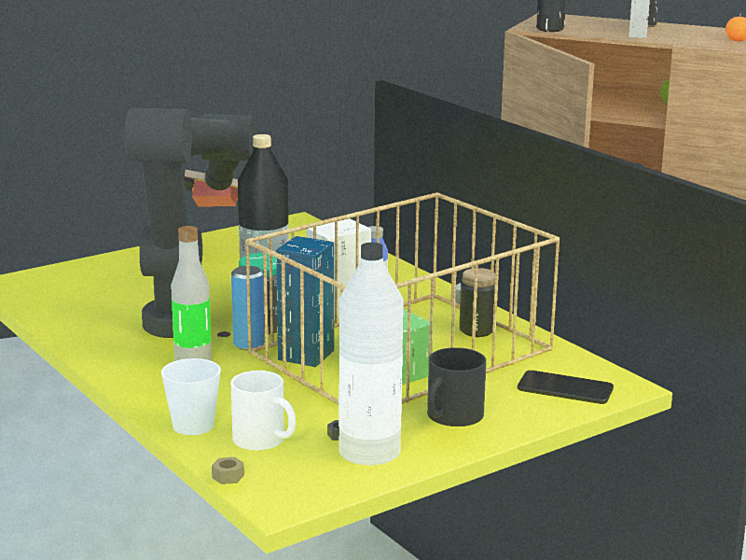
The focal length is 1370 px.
Question: Can you tell me which is farther away, the bottle at column 370, row 362 or the block at column 214, row 195?
Answer: My answer is the block.

Question: Looking at this photo, is the can at column 241, row 307 farther from the camera than the spot at pixel column 263, row 531?
Answer: Yep

Question: Report the depth value at the box at column 316, row 261. (in centimetres) A rough figure will do.
Answer: I'd estimate 217 cm.

Question: Estimate the distance from the camera to the spot at pixel column 408, row 345. (in centimetres) A rough figure will do.
Answer: 208 cm, roughly.

Question: Note to self: check how much farther the spot at pixel column 504, row 298 is from the camera than the spot at pixel column 195, row 361. (in centimetres) A rough figure will do.
Answer: About 73 cm further away.

Question: Find the depth of the spot at pixel column 541, row 256. (in centimetres) A rough figure will do.
Answer: About 265 cm from the camera.

Question: what is distance of the spot at pixel column 197, row 374 to the camera
(in centimetres) A rough figure will do.
Answer: It's about 204 cm away.

Question: How far does the spot at pixel column 399, row 368 lie from the point of view of this shot? (in centimetres) A rough figure will do.
Answer: Maybe 190 cm.

